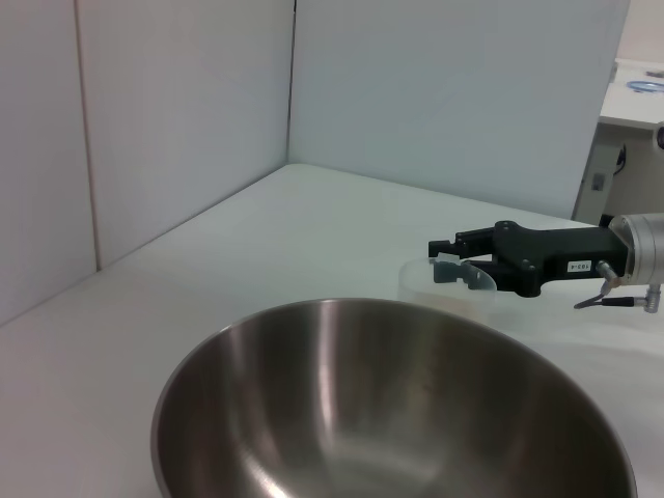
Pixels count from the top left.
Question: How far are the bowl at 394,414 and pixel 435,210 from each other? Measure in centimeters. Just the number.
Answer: 42.6

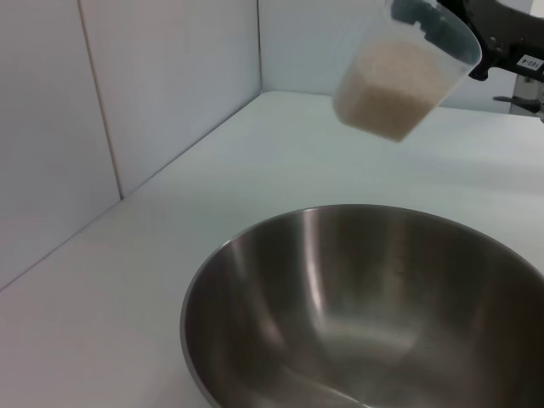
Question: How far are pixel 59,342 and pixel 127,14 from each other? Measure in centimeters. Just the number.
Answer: 34.2

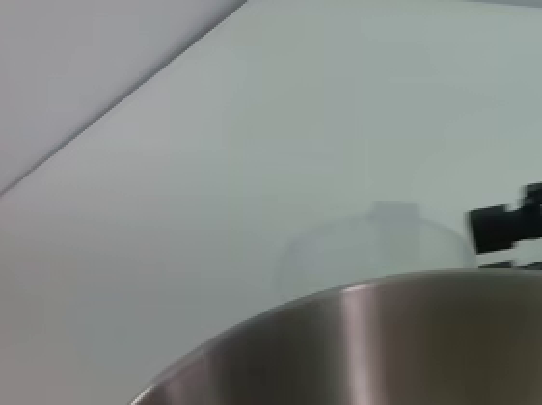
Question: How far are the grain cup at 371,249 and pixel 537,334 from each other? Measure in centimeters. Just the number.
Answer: 18.0

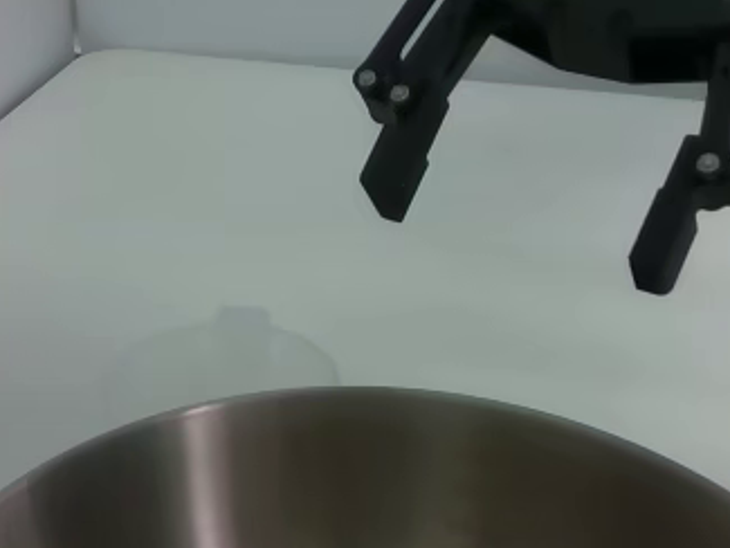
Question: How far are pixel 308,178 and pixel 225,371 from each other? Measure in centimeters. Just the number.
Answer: 18.6

